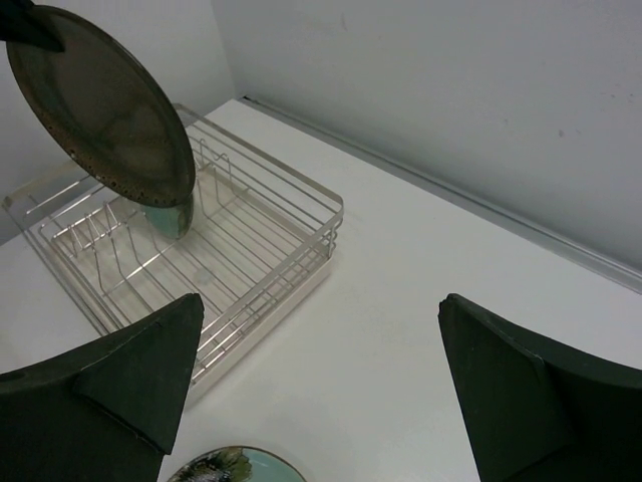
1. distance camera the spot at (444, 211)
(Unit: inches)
Its depth is about 25.6in.
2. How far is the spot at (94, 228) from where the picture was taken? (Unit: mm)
Looks like 664mm.
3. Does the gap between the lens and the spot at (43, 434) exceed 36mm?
yes
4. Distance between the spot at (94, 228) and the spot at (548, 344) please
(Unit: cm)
I'd say 72.7cm.
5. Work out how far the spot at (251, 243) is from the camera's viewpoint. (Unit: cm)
I'd say 62.6cm.
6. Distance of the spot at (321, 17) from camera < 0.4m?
no
